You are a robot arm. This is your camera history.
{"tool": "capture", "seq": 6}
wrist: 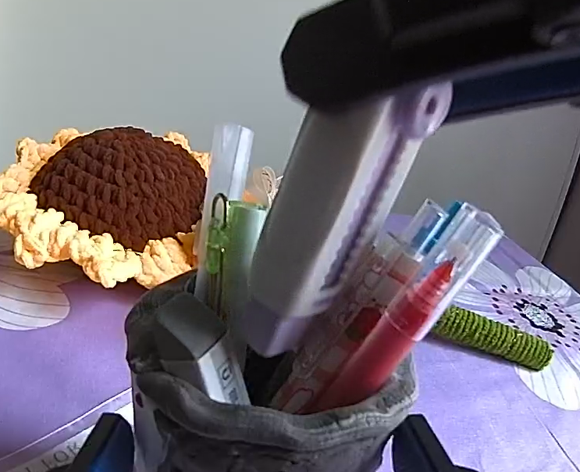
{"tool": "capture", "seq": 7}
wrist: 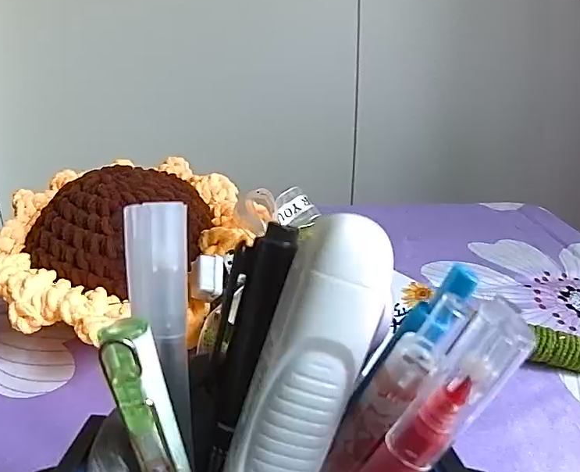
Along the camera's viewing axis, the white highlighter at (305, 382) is 75 millimetres out.
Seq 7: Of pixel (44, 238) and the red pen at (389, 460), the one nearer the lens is the red pen at (389, 460).
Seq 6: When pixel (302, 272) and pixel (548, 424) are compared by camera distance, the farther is pixel (548, 424).
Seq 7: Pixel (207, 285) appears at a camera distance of 262 millimetres.
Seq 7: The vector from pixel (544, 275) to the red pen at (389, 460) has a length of 356 millimetres.
